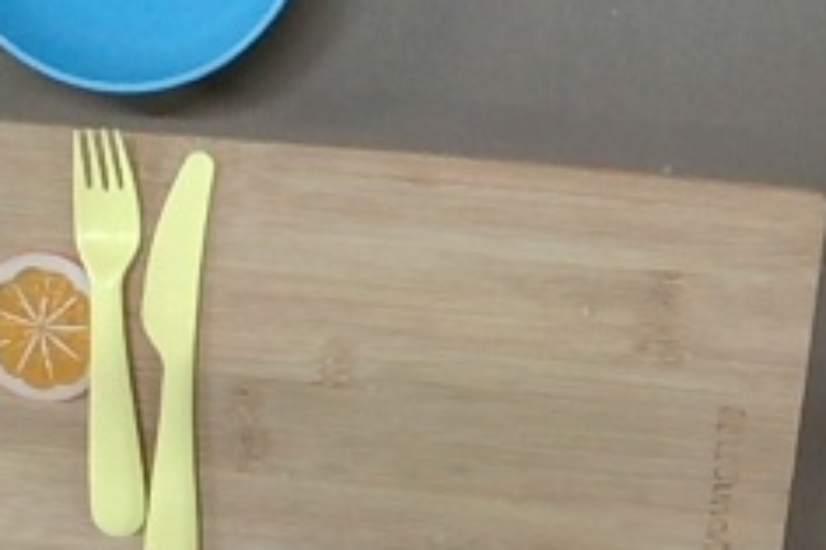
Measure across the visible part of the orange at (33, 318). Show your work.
Actual size ≈ 5.6 cm
Edge pixels: (33, 253), (33, 397)
Apparent size = 397 - 253 = 144 px
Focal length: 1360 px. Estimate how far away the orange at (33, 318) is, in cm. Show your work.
Distance = focal length × actual size / apparent size = 1360 × 5.6 / 144 = 52.9 cm
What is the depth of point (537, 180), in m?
0.504
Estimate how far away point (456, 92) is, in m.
0.514
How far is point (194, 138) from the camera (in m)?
0.510
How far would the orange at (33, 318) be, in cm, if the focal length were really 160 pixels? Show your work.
Distance = focal length × actual size / apparent size = 160 × 5.6 / 144 = 6.2 cm
